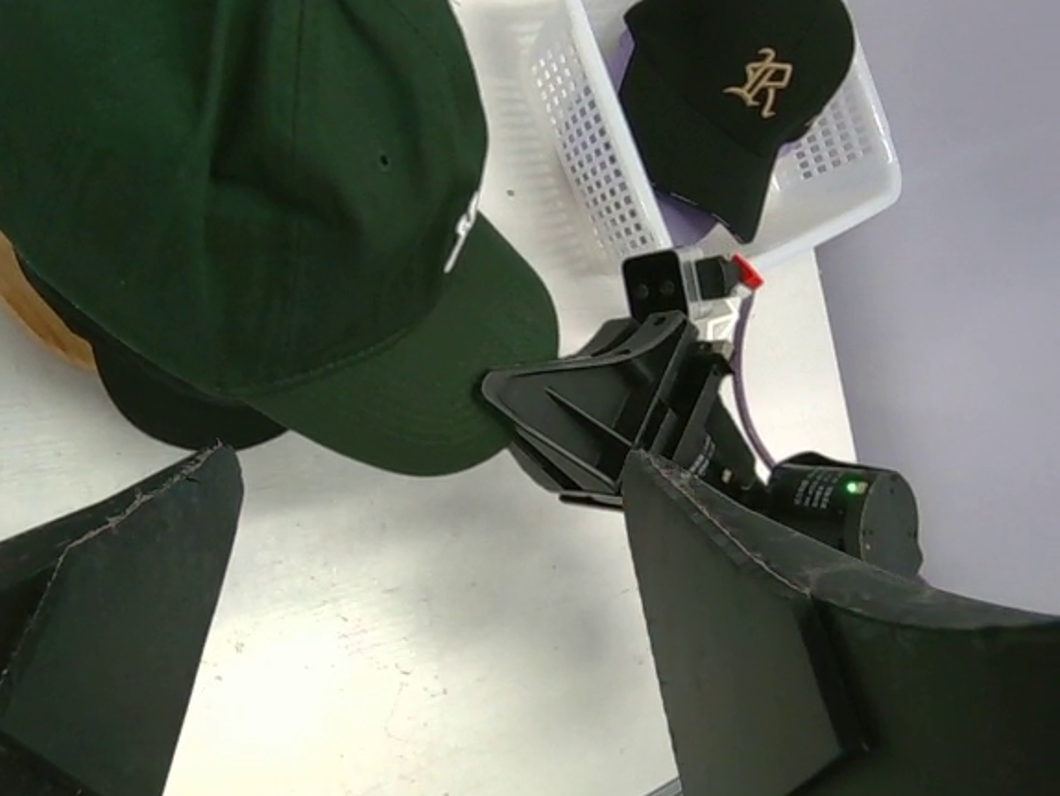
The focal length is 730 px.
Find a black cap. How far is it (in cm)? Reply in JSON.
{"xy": [741, 41], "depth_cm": 54.5}
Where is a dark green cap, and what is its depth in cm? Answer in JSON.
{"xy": [220, 133], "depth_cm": 20.9}
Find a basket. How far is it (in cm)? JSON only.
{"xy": [835, 176], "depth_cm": 70.1}
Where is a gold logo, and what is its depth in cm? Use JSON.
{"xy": [770, 74], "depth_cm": 54.8}
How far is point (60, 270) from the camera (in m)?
0.222
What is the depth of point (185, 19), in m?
0.201
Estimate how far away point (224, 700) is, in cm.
41.6
